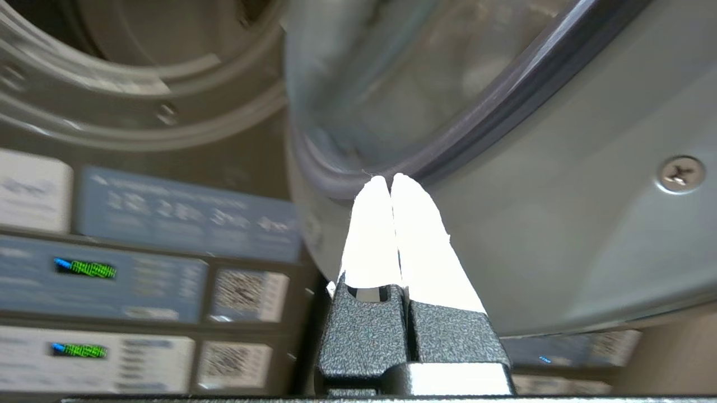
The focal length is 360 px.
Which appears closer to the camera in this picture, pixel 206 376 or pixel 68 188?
pixel 68 188

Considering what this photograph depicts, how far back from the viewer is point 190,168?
471mm

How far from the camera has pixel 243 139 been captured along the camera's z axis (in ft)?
1.568

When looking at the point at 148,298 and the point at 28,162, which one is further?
the point at 148,298

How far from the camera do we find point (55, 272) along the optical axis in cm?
47.1

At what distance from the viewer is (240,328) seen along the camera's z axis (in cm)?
57.2

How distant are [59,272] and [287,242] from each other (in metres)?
0.295

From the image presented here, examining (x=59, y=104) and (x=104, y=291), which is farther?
(x=104, y=291)

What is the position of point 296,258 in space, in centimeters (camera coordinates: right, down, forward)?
(-9.3, 8.6, 55.7)

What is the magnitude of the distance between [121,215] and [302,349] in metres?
0.377

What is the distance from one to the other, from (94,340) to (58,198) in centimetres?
21.2

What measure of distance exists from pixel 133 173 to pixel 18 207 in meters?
0.136

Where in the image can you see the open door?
(560,223)

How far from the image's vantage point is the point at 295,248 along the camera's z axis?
551mm

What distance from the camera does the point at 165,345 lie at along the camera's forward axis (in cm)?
54.5

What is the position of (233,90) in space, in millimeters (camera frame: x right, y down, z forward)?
(-157, -140, 460)

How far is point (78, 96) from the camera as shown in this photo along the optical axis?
422mm

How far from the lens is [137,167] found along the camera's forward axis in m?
0.455
